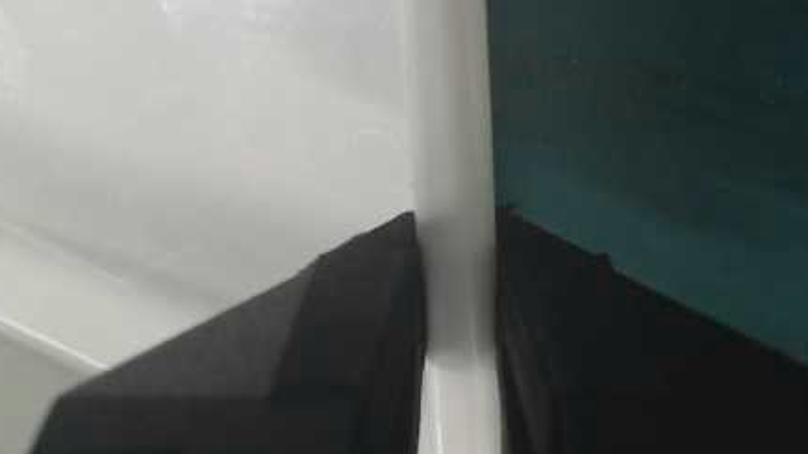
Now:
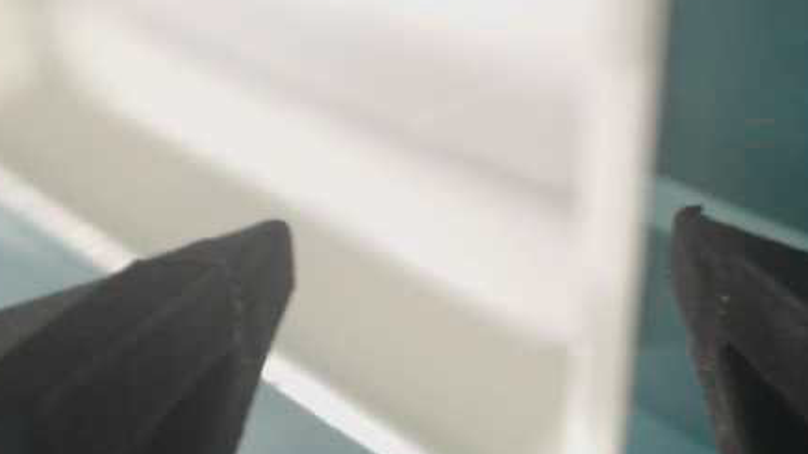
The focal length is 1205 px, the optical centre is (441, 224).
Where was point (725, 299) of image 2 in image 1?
on the gripper
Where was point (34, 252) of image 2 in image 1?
out of view
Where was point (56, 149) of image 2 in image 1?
out of view
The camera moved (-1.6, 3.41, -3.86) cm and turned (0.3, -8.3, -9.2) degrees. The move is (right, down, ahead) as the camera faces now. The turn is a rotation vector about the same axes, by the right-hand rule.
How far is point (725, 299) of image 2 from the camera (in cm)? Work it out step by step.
Match in image 1: it moves with the camera, so can't triangulate
Depth by eye ≈ 13.9 cm
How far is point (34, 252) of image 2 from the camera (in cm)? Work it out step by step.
Match in image 1: out of view, so can't triangulate
Depth by eye ≈ 47.0 cm
